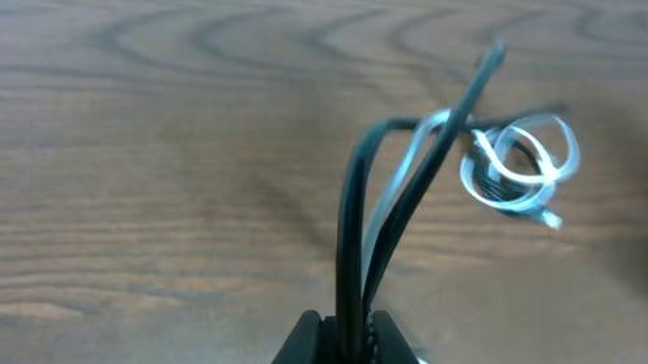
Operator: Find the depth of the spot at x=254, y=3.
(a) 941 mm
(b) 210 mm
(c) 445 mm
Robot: c
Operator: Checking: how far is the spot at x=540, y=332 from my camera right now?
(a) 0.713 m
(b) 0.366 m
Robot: b
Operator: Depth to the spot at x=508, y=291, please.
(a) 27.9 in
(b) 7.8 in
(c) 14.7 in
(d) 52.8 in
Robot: c
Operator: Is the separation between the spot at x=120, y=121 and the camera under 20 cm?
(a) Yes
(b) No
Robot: b
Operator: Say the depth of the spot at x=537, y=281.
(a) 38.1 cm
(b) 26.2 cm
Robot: a
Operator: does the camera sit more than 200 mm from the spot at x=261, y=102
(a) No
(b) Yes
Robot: b
